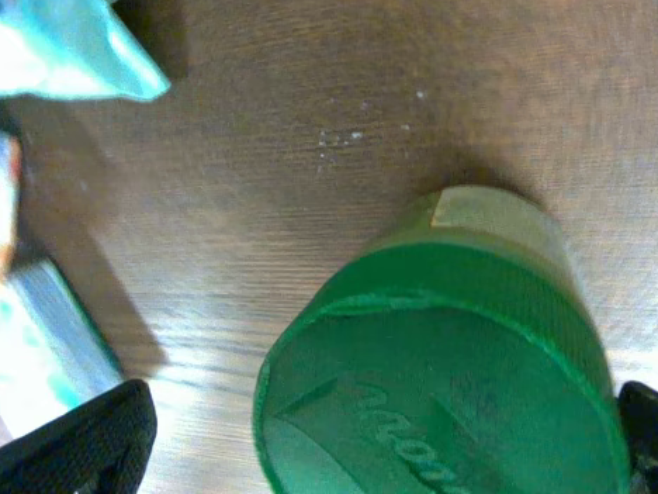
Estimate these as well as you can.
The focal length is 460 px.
**Question:** How far sideways, vertically and forward or back is the thin green packet from the tool tip? (in centimeters) A rough figure will do.
**Answer:** 10 cm left, then 7 cm up, then 8 cm forward.

